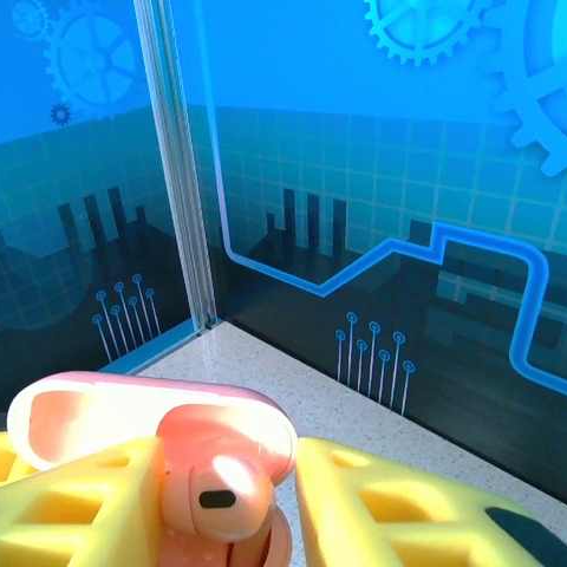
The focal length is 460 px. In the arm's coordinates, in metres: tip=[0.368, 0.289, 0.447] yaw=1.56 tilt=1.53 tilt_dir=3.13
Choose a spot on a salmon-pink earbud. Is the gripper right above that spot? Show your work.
Salmon-pink earbud: at (219, 499)
Where the gripper would land: (229, 460)
Gap right in the picture ≈ -0.003 m
Gap up in the picture ≈ -0.008 m
Picture right, in the arm's axes = (cos(yaw), sin(yaw)) = (cos(1.56), sin(1.56)) = (0.011, 1.000)
Picture up, in the arm's axes = (-sin(yaw), cos(yaw)) = (-1.000, 0.011)
Move = gap right × picture right + gap up × picture up = -0.003 × (0.011, 1.000) + (-0.008) × (-1.000, 0.011) = (0.008, -0.003) m
Goal = tip + move = (0.368, 0.289) + (0.008, -0.003) = (0.376, 0.286) m
Distance to move = √(0.008² + (-0.003)²) = 0.009 m
Lined up (within 0.02 m)? 0.009 < 0.02, so yes
